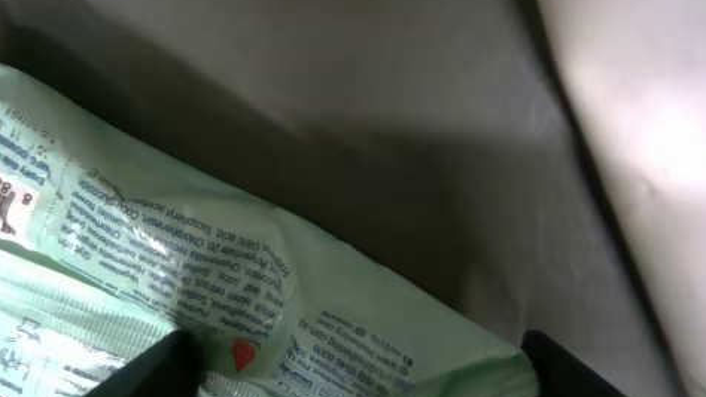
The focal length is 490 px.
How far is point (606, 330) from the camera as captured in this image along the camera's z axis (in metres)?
0.098

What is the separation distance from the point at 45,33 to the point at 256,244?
6.0 cm

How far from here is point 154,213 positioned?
8.3 centimetres

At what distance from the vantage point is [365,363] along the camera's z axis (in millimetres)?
82

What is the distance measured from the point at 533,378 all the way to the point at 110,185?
7.7 cm

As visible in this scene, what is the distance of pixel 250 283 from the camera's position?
0.084 meters

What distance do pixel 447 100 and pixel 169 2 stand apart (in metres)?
0.054

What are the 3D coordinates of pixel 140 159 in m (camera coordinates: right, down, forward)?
(-0.040, -0.007, 0.090)

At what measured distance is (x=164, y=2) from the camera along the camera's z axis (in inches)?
3.43

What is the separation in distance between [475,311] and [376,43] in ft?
0.186

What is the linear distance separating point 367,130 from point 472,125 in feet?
0.063

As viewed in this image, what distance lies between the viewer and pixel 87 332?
0.088 m

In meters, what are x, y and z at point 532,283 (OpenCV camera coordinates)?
(0.035, 0.017, 0.096)

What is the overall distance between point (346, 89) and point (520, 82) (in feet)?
0.101

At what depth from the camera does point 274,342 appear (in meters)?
0.084

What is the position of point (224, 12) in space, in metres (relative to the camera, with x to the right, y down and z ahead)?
(-0.023, -0.034, 0.086)

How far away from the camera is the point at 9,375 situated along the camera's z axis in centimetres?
9.2

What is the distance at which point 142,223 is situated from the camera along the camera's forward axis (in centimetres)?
8.2
